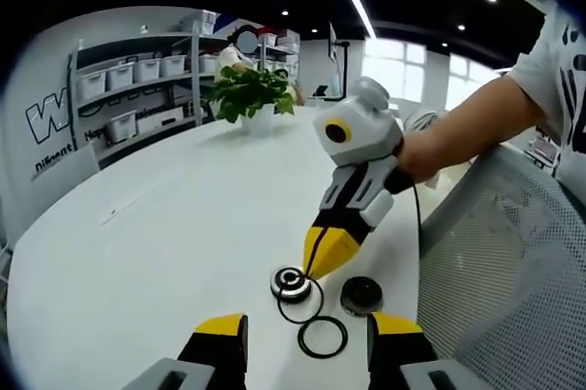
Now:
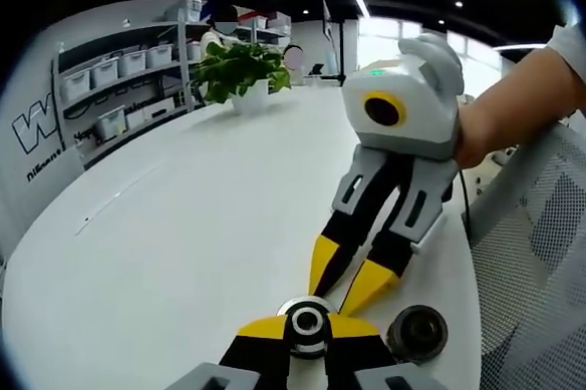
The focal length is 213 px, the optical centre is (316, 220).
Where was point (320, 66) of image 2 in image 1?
[324, 88]
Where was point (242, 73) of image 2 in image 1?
[251, 97]
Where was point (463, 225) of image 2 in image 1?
[417, 228]
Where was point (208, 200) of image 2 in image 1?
[224, 204]
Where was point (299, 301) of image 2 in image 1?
[286, 266]
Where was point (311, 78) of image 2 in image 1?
[314, 100]
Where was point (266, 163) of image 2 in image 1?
[270, 180]
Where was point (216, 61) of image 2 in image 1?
[229, 84]
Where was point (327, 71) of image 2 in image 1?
[331, 93]
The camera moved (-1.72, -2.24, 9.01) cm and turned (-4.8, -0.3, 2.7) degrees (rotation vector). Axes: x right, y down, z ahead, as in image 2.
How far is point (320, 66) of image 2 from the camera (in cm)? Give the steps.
Same point in image 1: (324, 88)
Lens distortion: too large to triangulate
Depth by eye ≈ 164.6 cm
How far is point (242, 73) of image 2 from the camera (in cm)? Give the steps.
Same point in image 1: (251, 97)
Lens distortion: too large to triangulate
Depth by eye ≈ 55.1 cm
